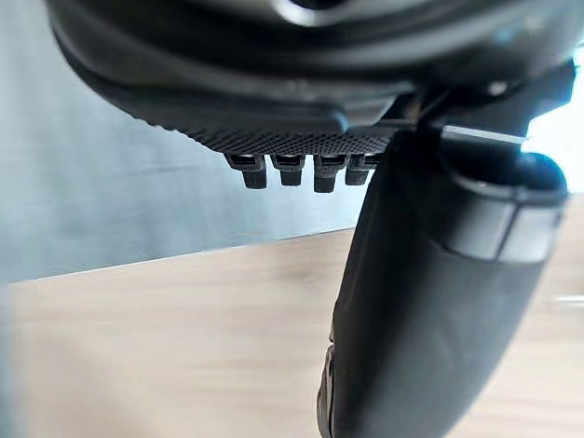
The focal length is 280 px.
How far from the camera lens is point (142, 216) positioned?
2.293 feet

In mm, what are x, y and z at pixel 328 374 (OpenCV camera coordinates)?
(10, 44, 77)

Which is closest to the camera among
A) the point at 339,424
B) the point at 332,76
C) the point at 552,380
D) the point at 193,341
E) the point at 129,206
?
the point at 332,76

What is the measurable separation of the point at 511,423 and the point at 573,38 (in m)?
0.17

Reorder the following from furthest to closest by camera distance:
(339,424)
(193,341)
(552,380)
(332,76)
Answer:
(193,341) > (552,380) > (339,424) > (332,76)

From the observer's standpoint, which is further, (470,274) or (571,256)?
(571,256)

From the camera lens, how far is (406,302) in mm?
51

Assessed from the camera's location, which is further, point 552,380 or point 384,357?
point 552,380

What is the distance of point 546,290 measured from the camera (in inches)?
5.09

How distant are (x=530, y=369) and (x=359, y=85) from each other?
0.531 feet

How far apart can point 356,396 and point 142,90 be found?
0.07 m

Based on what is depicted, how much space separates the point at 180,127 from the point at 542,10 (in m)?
0.06

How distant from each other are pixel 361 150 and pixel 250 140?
30 mm

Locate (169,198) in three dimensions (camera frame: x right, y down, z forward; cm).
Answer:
(-32.3, -5.3, 76.0)

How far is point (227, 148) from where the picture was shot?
0.09 m

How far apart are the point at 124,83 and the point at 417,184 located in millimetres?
53

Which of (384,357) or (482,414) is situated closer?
(384,357)

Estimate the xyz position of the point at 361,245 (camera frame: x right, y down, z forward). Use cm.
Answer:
(1.6, 0.6, 6.2)

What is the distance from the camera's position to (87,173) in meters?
0.62

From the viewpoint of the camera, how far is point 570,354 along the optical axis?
120 mm

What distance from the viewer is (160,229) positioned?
733 mm

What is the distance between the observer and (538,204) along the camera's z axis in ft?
0.13

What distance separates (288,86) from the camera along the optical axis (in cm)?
4.6
